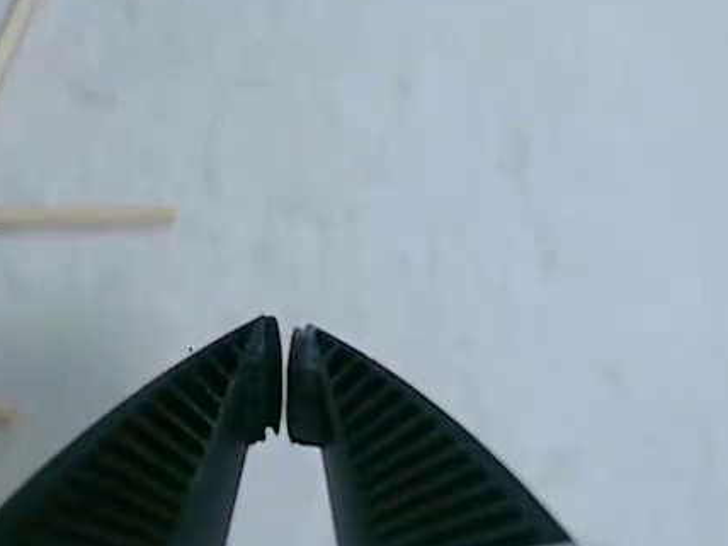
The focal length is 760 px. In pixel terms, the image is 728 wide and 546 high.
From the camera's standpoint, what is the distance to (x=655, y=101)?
0.24 meters

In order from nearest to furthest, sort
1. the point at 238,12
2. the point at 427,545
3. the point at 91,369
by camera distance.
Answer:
the point at 427,545, the point at 91,369, the point at 238,12

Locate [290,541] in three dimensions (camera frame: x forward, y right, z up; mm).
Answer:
(188, -18, -65)

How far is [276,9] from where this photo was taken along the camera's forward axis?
241mm

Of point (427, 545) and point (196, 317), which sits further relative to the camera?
point (196, 317)

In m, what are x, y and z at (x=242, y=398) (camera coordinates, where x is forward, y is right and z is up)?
(0.118, -0.019, -0.019)

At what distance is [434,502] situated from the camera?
9.4cm

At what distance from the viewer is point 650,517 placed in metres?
0.20

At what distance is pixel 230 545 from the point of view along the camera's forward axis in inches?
7.32

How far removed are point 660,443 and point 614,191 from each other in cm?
7.3

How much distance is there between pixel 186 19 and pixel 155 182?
0.188 ft

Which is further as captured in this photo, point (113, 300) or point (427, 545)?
point (113, 300)

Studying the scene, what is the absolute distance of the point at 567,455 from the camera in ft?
0.67

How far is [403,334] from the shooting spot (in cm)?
20.9

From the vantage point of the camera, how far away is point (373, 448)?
105 millimetres

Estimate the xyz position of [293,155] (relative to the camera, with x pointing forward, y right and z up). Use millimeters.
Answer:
(224, -21, 35)

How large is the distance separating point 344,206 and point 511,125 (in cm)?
5.9

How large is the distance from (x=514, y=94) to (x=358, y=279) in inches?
3.14

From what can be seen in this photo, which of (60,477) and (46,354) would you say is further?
(46,354)

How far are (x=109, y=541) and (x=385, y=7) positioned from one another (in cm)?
20.1

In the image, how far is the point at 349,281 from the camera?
21.3 centimetres

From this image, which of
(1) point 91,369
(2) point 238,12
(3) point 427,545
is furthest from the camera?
(2) point 238,12

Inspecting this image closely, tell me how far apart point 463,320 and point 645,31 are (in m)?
0.12
